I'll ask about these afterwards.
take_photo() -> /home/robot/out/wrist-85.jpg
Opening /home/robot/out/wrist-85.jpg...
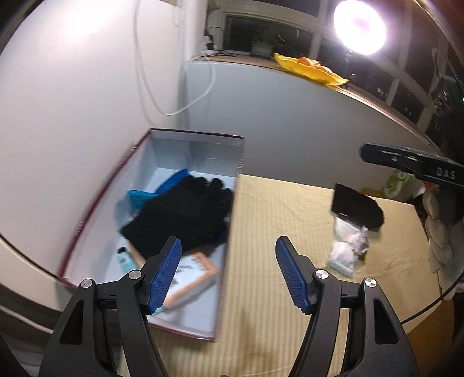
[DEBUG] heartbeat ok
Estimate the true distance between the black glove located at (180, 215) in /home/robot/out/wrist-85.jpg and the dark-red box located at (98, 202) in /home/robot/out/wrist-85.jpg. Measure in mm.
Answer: 118
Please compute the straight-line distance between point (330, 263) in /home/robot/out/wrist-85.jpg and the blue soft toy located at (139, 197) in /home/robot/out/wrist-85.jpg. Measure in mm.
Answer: 342
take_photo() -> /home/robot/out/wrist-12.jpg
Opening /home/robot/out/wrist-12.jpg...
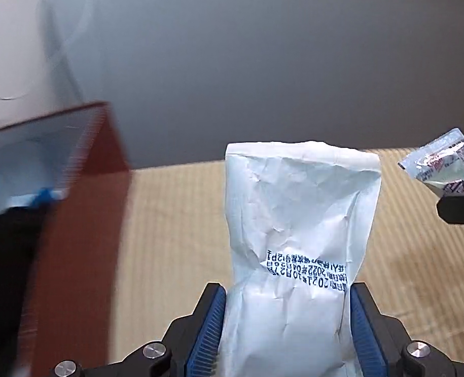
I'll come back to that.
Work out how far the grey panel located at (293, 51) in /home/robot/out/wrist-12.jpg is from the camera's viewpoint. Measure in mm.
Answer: 568
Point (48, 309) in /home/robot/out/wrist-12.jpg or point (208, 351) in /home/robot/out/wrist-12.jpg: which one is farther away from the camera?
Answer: point (48, 309) in /home/robot/out/wrist-12.jpg
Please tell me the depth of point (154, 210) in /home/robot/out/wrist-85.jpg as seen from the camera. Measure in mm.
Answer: 224
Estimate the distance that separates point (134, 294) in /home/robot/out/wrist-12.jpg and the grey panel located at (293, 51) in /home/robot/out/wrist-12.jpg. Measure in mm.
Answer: 521
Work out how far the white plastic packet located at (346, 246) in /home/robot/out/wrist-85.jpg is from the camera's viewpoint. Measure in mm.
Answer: 274
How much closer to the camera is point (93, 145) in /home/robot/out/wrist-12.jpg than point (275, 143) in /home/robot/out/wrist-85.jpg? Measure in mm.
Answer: 438
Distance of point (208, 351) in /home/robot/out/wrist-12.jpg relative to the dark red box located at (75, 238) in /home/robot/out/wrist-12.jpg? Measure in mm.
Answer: 148
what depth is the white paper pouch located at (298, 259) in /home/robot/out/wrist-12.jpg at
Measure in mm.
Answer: 116
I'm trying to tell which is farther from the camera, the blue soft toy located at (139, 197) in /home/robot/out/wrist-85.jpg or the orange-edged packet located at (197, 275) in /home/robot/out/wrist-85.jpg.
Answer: blue soft toy
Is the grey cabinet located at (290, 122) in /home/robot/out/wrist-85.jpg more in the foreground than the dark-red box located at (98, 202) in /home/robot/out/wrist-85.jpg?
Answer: no
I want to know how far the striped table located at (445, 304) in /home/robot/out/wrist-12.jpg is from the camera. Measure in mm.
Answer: 213
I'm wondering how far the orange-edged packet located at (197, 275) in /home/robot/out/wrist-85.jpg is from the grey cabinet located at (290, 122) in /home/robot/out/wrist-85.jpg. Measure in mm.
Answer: 603
